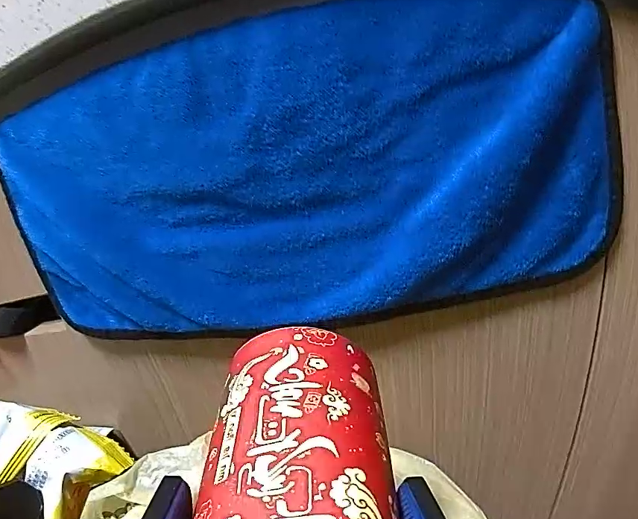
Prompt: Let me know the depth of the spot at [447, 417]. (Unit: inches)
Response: Looks like 11.1 in.

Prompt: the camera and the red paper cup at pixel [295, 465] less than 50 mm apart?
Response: no

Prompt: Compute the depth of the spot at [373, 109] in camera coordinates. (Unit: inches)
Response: That's 8.3 in.

